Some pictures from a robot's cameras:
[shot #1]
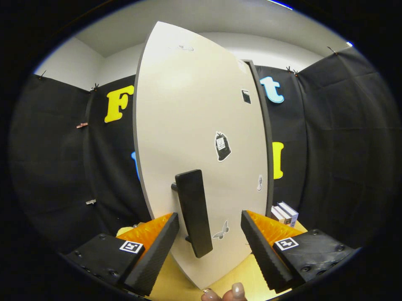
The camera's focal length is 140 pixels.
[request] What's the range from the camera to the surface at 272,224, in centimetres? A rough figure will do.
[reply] 9 cm
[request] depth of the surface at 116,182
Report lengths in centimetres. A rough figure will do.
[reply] 80 cm
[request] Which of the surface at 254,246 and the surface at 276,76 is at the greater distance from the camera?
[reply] the surface at 276,76
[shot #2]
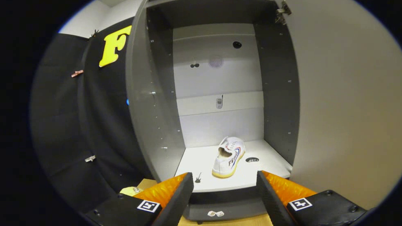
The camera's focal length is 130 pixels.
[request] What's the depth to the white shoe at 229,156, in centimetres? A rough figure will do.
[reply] 36 cm
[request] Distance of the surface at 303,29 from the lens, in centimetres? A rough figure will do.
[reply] 16 cm
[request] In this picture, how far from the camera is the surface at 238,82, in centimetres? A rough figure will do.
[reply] 50 cm
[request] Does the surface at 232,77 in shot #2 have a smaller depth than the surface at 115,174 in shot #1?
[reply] yes
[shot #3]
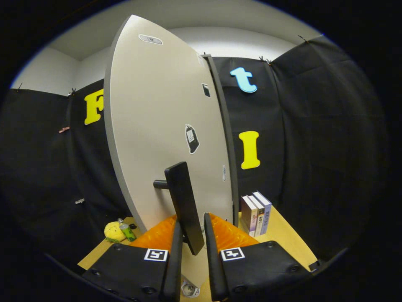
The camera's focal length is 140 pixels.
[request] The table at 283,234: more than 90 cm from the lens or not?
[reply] no
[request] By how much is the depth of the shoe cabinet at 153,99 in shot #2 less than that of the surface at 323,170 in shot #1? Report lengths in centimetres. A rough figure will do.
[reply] 40 cm
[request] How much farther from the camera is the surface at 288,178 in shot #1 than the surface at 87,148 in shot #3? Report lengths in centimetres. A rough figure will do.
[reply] 16 cm
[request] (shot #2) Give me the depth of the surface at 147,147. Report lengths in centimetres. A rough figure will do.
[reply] 25 cm
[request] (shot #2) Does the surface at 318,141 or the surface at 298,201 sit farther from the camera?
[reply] the surface at 318,141
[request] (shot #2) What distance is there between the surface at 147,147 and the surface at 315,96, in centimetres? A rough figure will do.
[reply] 35 cm
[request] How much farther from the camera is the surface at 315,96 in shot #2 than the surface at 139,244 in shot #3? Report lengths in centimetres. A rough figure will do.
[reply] 12 cm
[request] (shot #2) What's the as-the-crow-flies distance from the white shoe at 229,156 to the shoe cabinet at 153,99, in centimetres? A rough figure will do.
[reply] 27 cm
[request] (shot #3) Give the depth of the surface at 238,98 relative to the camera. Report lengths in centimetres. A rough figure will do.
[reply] 88 cm
